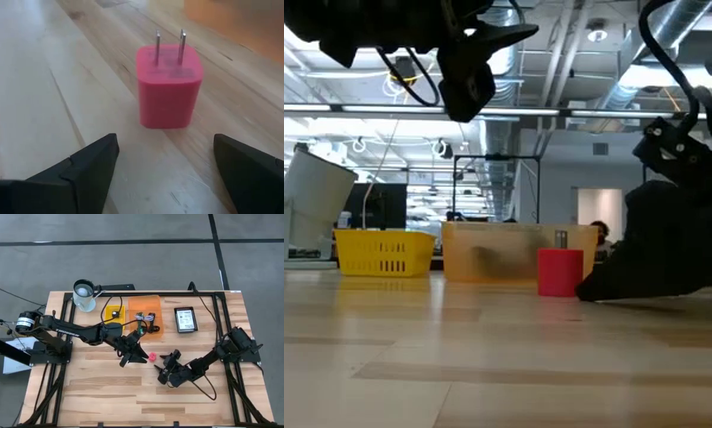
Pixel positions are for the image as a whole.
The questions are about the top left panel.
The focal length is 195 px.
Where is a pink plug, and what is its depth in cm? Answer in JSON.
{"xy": [168, 86], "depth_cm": 9.0}
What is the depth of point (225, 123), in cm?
11.8
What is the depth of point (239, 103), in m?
0.128
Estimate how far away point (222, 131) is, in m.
0.114
